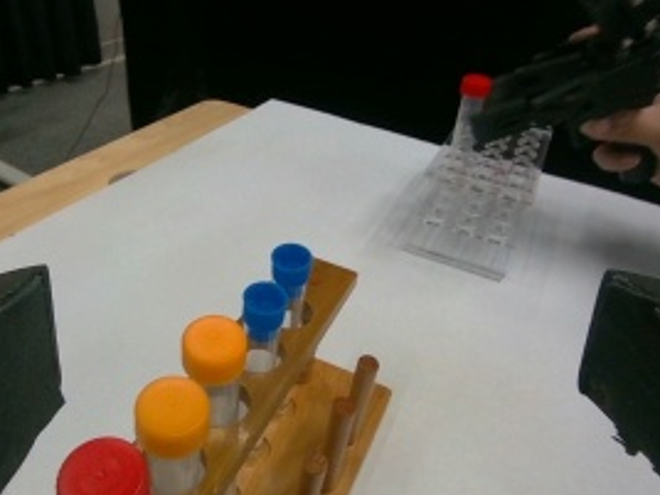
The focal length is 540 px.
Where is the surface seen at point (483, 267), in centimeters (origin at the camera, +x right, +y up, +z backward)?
(11.9, -1.6, -43.6)

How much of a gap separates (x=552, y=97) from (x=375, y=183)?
0.636 ft

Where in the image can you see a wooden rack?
(326,402)

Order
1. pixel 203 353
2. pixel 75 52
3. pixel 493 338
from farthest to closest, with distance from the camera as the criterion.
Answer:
pixel 75 52 > pixel 493 338 > pixel 203 353

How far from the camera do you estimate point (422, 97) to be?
1.119m

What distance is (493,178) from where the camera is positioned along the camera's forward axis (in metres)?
0.425

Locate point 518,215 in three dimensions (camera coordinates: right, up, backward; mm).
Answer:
(163, 27, -490)

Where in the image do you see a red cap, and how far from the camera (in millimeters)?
(104, 488), 115 millimeters

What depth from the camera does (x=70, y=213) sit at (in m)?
0.432

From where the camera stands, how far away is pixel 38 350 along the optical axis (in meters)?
0.079

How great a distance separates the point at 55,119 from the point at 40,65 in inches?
16.10

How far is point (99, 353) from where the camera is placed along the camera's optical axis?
312 millimetres

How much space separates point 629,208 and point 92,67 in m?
2.615

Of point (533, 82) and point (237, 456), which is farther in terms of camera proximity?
point (533, 82)

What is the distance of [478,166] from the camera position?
437mm

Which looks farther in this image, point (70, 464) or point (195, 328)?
point (195, 328)

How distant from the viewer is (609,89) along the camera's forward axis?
37.6 centimetres

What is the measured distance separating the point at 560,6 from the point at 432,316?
2.434 feet

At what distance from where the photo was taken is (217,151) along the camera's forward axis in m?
0.561
